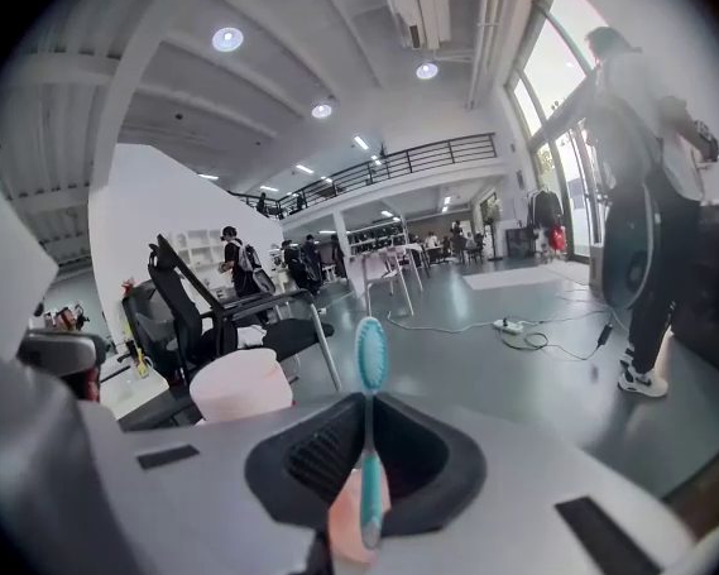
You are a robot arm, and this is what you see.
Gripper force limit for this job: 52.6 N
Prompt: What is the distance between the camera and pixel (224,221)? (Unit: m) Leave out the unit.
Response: 3.27

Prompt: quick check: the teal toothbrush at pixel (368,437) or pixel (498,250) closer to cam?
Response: teal toothbrush at pixel (368,437)

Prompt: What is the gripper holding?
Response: A teal toothbrush.

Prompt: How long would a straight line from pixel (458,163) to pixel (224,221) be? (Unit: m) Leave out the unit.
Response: 5.84

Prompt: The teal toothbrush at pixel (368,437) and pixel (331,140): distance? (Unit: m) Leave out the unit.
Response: 6.49

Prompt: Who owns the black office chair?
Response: Can't tell from the photo.

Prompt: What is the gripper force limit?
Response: The gripper force limit is 52.6 N.

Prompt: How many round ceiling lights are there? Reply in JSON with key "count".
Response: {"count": 3}

